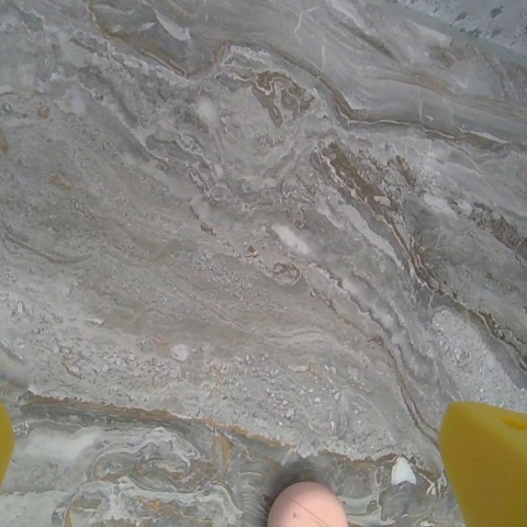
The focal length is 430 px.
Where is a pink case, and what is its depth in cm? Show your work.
Location: (306, 507)
Edge pixels: (272, 503), (340, 503)
Size in pixels = 340 - 272 = 68 px
Physical size ≈ 4.1 cm
Distance = focal length * physical size / size in pixels = 430 * 4.1 / 68 = 25.9 cm
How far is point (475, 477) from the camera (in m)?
0.083
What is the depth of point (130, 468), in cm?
23.7
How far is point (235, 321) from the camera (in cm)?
28.1
